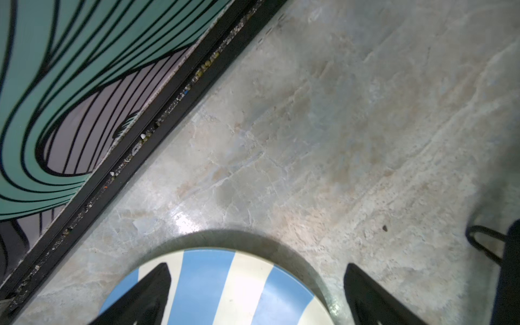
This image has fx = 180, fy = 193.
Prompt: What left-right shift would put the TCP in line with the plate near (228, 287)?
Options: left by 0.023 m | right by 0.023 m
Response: left by 0.023 m

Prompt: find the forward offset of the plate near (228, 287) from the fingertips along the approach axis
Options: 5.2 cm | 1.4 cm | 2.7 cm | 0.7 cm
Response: 2.7 cm

